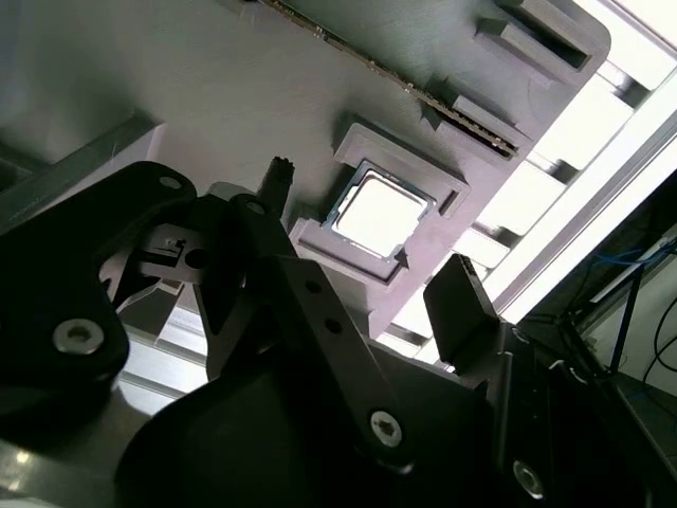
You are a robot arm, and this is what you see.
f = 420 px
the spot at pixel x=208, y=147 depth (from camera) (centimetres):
18.0
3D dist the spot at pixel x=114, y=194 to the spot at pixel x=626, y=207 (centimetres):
21.2
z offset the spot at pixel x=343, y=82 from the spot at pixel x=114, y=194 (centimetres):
7.5
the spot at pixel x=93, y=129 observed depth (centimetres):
17.7
